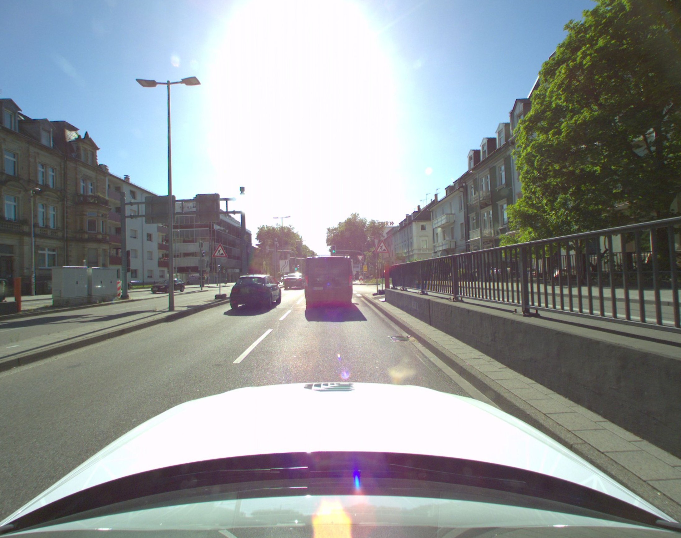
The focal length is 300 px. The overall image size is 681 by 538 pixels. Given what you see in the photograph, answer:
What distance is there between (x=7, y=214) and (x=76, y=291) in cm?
1941

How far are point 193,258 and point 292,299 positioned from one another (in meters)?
60.5

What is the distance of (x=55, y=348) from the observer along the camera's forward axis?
5.45 m

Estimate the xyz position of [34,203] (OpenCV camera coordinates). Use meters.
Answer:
(-28.70, -6.10, 26.87)

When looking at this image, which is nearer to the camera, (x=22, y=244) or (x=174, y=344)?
(x=174, y=344)

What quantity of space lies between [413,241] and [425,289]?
54849 mm

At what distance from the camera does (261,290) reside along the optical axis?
11.8 metres

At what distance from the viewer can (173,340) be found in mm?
6743

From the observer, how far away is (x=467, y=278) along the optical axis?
6179 mm

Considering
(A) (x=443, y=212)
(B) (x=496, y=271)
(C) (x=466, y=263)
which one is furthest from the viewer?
(A) (x=443, y=212)

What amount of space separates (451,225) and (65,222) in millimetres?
45640

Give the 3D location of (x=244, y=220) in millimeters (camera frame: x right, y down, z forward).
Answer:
(-6695, -3343, 20754)

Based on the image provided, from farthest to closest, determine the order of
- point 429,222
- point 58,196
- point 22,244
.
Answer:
point 429,222
point 58,196
point 22,244

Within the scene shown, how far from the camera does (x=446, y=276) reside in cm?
739

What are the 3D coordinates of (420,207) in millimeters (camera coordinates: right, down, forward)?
(19524, -14972, 75863)

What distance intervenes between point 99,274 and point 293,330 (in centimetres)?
1748

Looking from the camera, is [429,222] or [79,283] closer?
[79,283]

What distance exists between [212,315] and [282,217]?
29808 mm

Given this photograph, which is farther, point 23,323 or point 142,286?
point 142,286

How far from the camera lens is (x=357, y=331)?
7695mm

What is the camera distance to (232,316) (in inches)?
406

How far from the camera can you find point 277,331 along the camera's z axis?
7.80 m

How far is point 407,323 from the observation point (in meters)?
8.00
